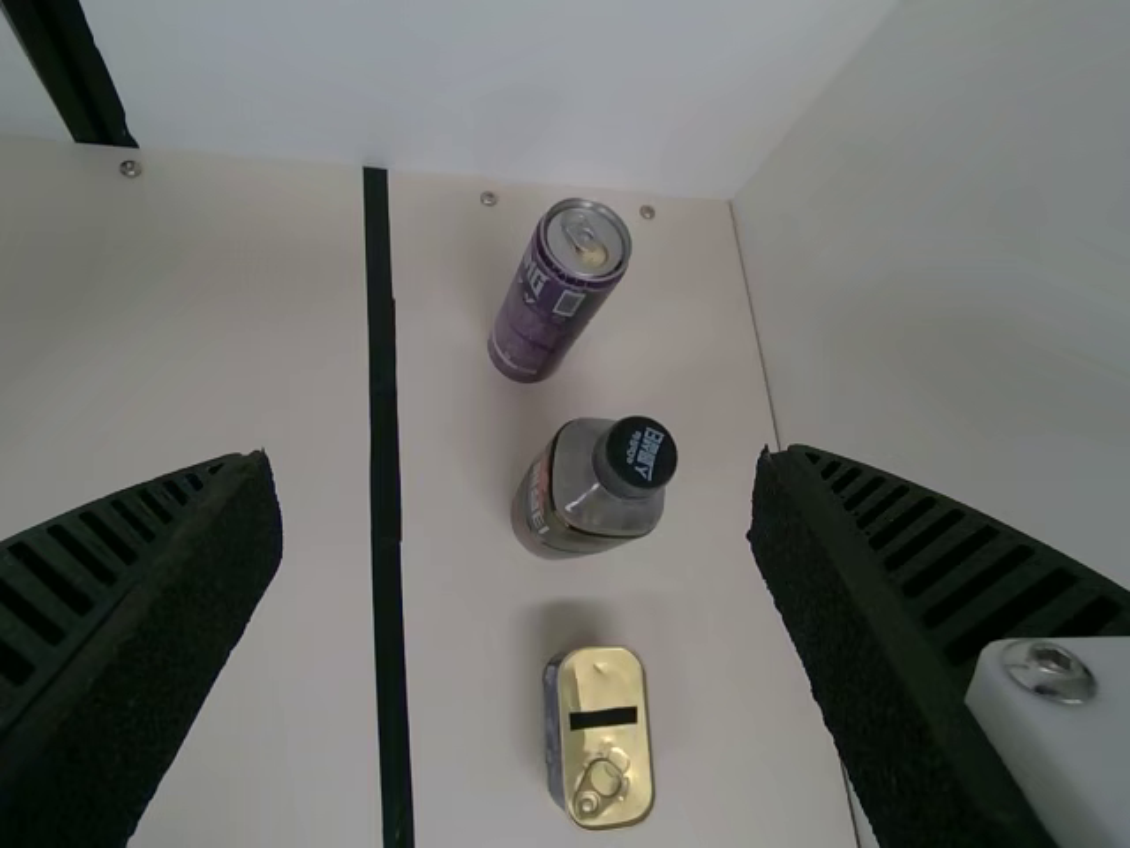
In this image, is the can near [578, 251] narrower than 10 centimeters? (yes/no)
yes
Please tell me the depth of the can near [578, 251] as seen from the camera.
around 39.0 centimeters
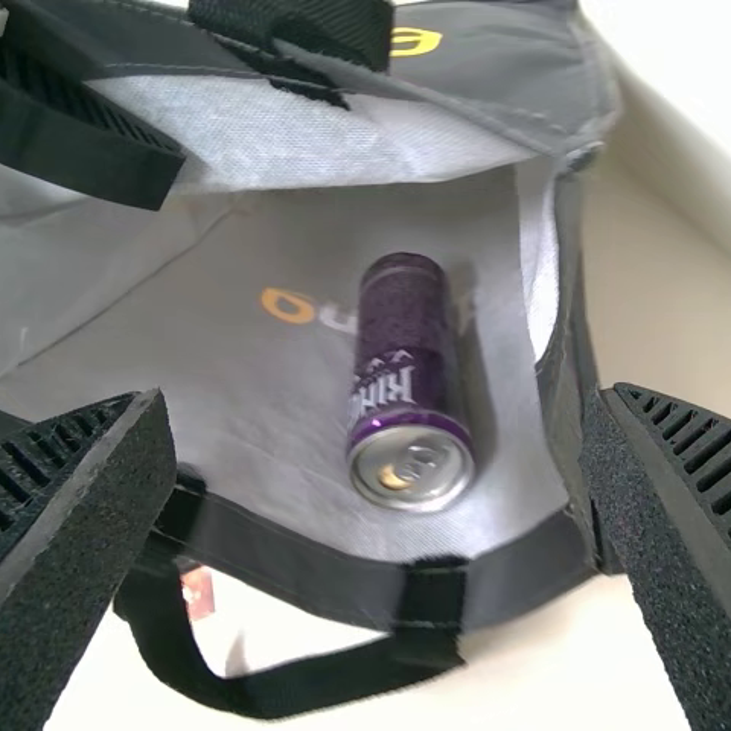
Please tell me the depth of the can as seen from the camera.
around 26.4 centimeters
